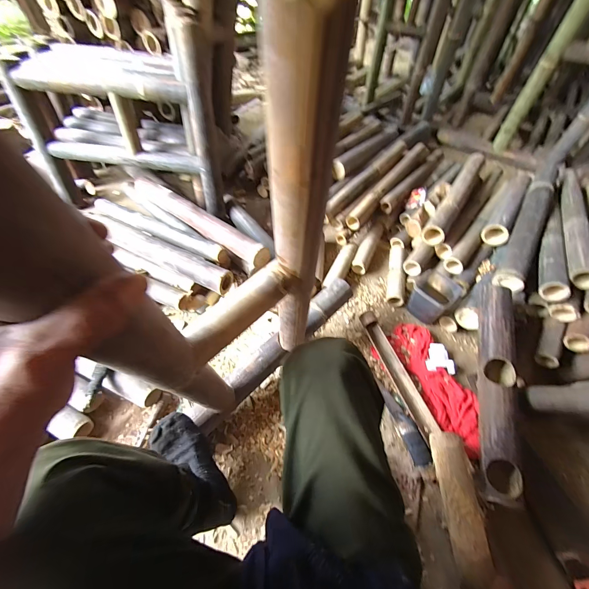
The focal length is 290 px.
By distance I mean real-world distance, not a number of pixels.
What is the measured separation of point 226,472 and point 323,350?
1.501 feet

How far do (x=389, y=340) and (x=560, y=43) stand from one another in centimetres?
133.2

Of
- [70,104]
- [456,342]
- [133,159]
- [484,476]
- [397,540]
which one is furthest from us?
[70,104]

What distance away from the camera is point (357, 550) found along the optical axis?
343 millimetres

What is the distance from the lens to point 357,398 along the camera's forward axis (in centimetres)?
38.4

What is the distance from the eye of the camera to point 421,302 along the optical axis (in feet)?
2.768

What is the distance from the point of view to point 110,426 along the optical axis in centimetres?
69.9

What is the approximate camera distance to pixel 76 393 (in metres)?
0.679

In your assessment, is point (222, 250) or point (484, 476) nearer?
point (484, 476)

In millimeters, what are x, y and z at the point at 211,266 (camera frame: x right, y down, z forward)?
(-239, -80, 833)

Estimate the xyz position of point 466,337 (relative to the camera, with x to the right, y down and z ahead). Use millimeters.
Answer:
(517, 129, 867)

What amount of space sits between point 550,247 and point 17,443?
1.113m

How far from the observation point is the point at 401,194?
3.664 feet

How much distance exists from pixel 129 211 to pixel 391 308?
101.6 cm

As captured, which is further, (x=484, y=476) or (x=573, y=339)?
(x=573, y=339)

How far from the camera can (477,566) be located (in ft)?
1.686

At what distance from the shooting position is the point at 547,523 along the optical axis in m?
0.580

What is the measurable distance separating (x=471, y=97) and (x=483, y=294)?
3.998ft

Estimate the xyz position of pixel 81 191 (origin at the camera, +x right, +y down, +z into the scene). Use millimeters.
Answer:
(-880, -424, 1182)

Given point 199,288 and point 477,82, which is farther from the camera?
point 477,82

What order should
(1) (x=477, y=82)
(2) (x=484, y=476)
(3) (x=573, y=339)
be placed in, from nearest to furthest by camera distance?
(2) (x=484, y=476)
(3) (x=573, y=339)
(1) (x=477, y=82)

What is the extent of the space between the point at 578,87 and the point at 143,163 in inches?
104.82

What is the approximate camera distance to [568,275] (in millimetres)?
747
